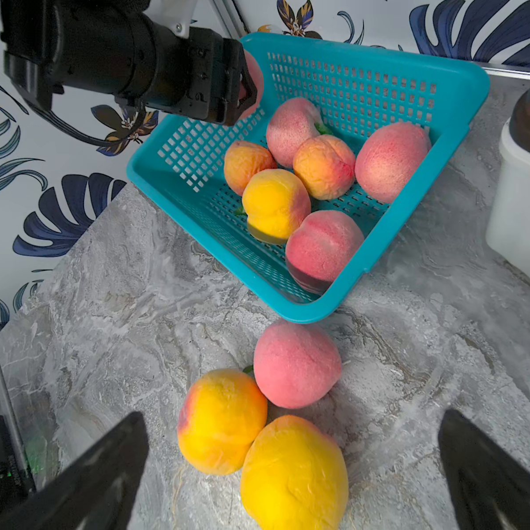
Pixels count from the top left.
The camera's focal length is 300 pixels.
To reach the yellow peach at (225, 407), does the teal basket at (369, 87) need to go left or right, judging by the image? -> Left
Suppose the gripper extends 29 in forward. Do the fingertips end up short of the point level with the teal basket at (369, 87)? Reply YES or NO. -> NO
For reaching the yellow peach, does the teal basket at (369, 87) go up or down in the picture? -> Down
